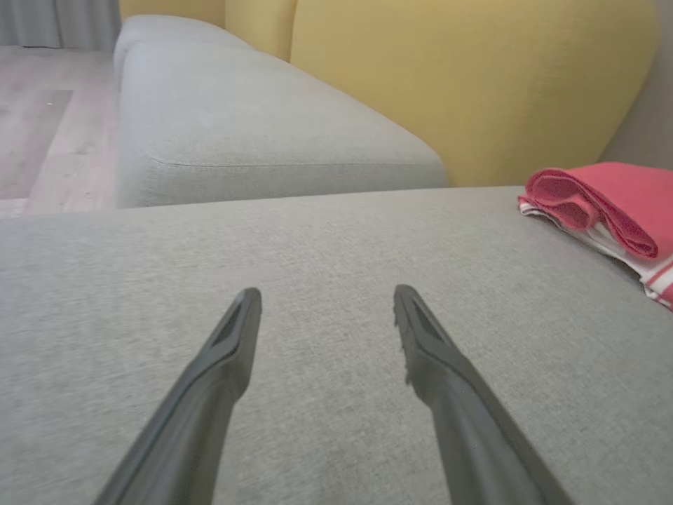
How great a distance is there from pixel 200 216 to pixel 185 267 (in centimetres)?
8.4

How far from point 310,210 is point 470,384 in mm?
253

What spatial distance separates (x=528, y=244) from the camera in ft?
1.019

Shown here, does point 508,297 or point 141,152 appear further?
point 141,152

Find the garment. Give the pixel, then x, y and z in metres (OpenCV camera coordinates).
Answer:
(641, 203), at (0.263, -0.042, 0.296)

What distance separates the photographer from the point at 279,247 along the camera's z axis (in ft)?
0.786

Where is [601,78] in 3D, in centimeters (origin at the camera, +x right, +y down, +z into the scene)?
(44.7, -29.4, 58.4)

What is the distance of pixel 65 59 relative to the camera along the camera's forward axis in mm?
2311

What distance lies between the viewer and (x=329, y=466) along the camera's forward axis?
123 mm

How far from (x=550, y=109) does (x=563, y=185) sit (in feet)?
1.110

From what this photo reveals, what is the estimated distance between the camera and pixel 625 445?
15.5 centimetres

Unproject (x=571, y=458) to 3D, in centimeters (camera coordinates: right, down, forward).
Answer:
(10.3, 9.0, 14.4)

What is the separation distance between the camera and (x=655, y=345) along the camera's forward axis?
0.222 m

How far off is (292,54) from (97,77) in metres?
1.483

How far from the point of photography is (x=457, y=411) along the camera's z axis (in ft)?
0.215

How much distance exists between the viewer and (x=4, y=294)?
0.165 meters

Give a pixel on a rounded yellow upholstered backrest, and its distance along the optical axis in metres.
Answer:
(472, 85), 0.664 metres

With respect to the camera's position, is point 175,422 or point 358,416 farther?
point 358,416

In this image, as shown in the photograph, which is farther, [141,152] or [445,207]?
[141,152]
